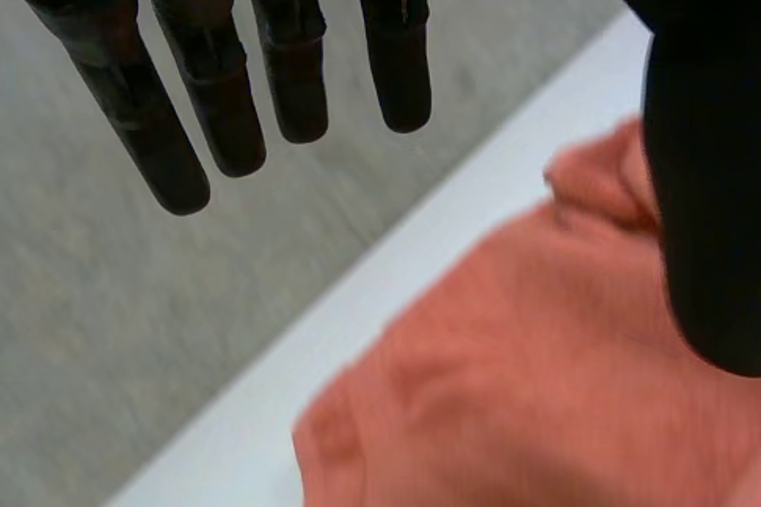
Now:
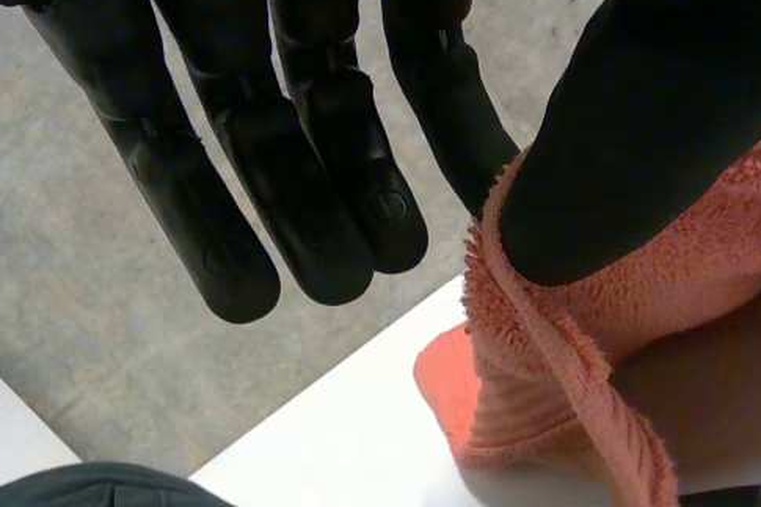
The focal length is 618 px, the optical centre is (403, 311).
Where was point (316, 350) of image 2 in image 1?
[151, 425]
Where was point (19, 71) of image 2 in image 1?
out of view
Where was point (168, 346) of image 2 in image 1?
out of view
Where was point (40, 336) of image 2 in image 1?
out of view
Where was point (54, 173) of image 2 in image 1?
out of view
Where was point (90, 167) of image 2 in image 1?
out of view
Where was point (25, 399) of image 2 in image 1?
out of view
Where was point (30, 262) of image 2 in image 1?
out of view
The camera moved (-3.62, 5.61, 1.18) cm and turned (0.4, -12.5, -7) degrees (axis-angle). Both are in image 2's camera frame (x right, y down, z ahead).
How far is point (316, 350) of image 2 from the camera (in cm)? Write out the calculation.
In image 1: (151, 425)
Lens distortion: small
With the camera's turn undone = (151, 425) rotated by (-0.4, 12.5, 7) degrees = (286, 400)
Parallax in y = 400 − 350 = 50 px
Pixels from centre = 400 − 311 = 89 px
Depth = (focal length × move down − pixels from centre × move ahead) / parallax = (618 × 5.61 − 89 × 1.18) / 50 = (3466.98 − 105.02) / 50 = 3361.96 / 50 = 67.2 cm
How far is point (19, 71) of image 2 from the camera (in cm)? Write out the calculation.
In image 1: out of view, so can't triangulate
Estimated depth ≈ 55.7 cm
